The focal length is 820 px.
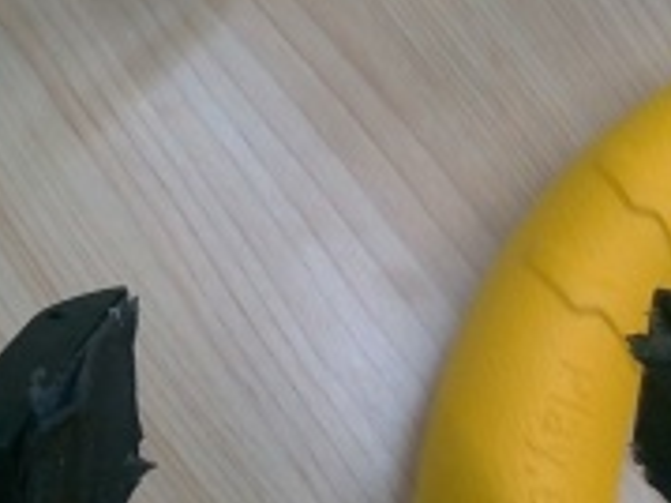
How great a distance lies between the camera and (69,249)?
20.4 cm

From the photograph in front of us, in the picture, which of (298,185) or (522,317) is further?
(298,185)

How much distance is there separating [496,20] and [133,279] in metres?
0.126

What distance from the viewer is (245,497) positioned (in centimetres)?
18.2

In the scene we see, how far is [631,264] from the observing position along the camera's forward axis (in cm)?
16.6

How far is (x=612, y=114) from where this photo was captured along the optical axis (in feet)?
0.747

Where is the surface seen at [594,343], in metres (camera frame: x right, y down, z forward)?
(0.050, 0.018, 0.159)

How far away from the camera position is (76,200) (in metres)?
0.210

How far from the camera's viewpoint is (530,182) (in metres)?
0.218

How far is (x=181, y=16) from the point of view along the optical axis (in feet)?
0.768

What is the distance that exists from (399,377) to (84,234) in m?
0.087

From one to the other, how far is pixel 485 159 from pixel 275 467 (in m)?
0.098

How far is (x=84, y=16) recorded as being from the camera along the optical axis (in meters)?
0.232

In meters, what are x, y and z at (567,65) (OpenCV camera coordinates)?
(0.065, -0.052, 0.234)

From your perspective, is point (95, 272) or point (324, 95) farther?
point (324, 95)

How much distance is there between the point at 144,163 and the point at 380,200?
63 mm

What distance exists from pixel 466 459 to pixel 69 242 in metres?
0.113

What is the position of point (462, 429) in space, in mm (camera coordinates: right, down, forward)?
(25, 35, 158)

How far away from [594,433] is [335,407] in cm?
6.2

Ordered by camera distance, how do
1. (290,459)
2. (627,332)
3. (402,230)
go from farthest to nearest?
(402,230) > (290,459) > (627,332)

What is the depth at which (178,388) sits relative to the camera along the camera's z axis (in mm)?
191

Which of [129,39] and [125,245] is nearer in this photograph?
[125,245]

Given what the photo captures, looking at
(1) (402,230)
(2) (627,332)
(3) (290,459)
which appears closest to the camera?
(2) (627,332)
